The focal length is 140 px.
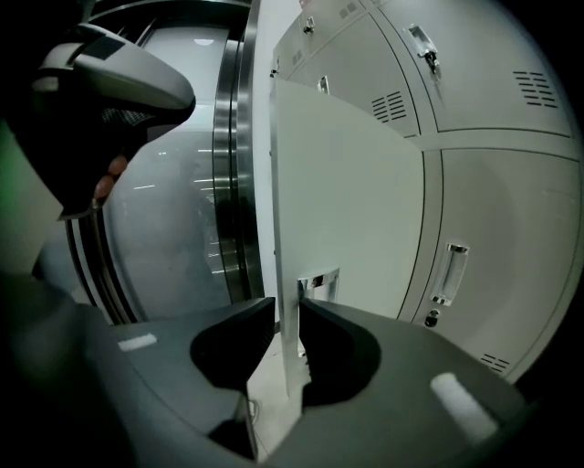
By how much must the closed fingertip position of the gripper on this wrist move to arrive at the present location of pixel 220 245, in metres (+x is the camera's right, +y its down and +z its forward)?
(-0.403, 0.023, 0.633)

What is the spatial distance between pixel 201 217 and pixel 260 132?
20.96 inches

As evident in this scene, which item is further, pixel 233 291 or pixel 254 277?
pixel 233 291

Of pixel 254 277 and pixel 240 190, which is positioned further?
pixel 254 277

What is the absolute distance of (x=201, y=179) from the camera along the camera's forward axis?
0.637m

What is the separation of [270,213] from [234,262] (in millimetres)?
392

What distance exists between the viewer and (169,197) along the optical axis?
0.567m

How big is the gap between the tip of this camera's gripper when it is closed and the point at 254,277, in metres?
0.596

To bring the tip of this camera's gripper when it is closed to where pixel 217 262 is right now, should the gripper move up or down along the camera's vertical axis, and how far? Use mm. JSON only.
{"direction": "down", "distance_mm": 126}

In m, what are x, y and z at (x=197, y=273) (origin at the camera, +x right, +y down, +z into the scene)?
(-0.543, 0.240, 0.689)

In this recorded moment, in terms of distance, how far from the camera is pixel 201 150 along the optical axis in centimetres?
60.7

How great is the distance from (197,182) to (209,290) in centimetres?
62.9

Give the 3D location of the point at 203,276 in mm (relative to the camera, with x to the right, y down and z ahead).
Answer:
(-519, 259, 707)

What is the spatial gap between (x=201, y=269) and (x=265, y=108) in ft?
3.063

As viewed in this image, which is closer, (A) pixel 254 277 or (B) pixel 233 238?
(A) pixel 254 277

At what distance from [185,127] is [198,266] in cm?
78.6

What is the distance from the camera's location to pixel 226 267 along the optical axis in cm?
76.7

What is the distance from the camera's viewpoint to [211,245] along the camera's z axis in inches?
28.17

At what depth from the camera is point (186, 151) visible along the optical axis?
567 mm

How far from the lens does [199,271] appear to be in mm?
693

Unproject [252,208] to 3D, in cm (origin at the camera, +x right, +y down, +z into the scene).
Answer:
(-17.6, -10.5, 60.1)

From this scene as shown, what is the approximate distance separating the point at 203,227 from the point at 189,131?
548 millimetres

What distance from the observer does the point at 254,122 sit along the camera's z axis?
53.6 cm

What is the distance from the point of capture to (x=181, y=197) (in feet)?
1.966
